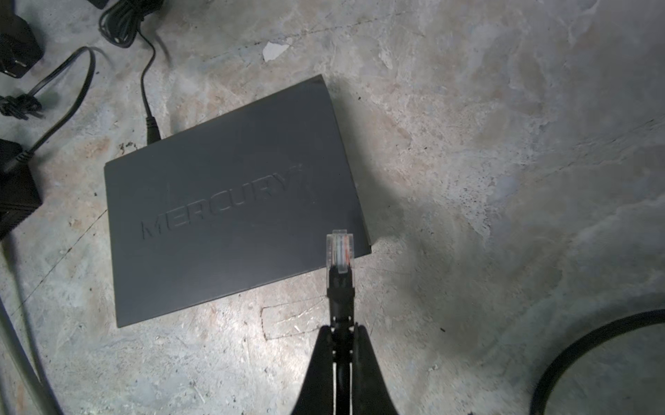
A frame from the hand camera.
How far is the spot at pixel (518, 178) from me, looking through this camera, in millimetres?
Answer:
131
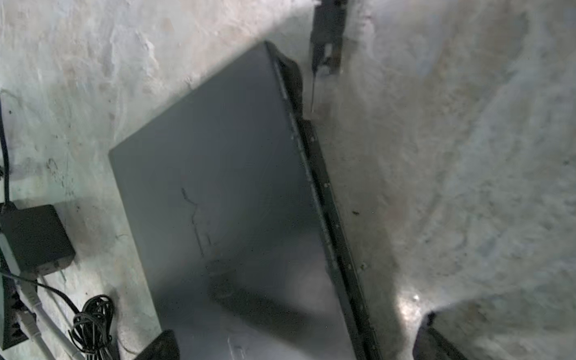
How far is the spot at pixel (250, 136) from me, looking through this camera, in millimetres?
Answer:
91
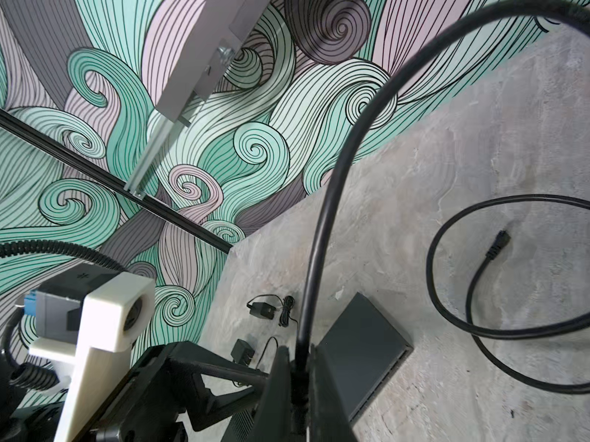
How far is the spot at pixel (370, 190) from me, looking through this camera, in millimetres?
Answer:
513
